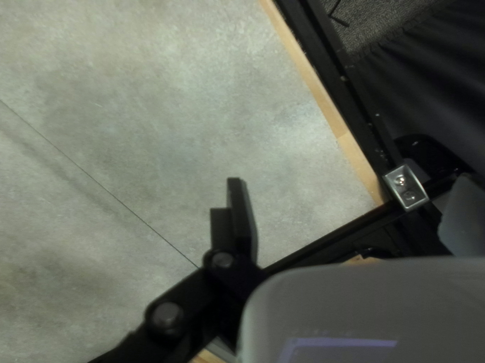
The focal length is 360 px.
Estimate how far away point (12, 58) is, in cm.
22.1
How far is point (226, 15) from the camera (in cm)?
21.3
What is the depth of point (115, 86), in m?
0.23
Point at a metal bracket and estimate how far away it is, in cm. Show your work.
Position in the image: (405, 186)
Edge pixels: (393, 169), (418, 206)
Size in the image = √((418 − 393)² + (206 − 169)²) = 45 px
Physical size ≈ 3.4 cm
Distance = focal length × physical size / size in the image = 360 × 3.4 / 45 = 27.2 cm
